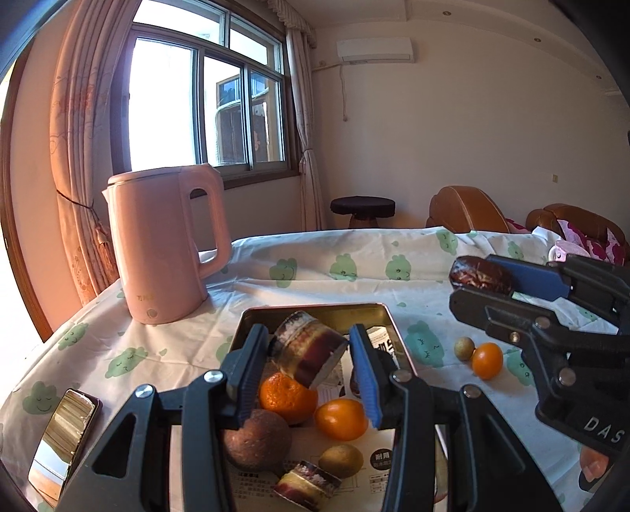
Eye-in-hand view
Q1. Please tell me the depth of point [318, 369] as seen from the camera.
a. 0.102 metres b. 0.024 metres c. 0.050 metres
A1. a

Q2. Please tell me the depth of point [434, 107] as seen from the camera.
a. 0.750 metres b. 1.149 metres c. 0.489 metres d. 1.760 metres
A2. d

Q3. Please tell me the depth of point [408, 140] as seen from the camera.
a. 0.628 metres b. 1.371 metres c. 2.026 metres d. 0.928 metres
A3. c

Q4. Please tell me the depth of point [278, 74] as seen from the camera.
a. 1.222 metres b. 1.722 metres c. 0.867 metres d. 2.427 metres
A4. b

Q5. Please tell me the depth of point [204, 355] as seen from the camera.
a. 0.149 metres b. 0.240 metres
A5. b

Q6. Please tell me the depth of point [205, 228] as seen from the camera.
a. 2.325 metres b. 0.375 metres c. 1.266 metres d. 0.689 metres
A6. c

